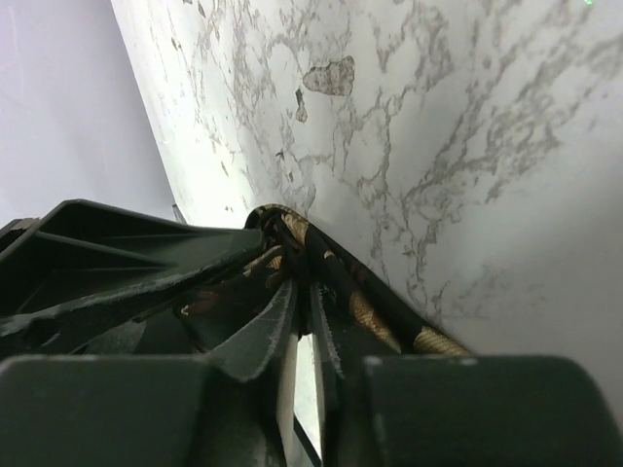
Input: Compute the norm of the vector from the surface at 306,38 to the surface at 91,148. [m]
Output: ~0.555 m.
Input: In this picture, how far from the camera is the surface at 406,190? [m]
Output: ~0.088 m.
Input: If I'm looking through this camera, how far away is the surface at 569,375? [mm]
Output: ~33 mm.
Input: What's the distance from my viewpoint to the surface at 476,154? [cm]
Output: ~6.7 cm.
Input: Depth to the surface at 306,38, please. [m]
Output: ~0.103 m.
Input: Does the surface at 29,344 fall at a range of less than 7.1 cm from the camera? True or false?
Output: False.
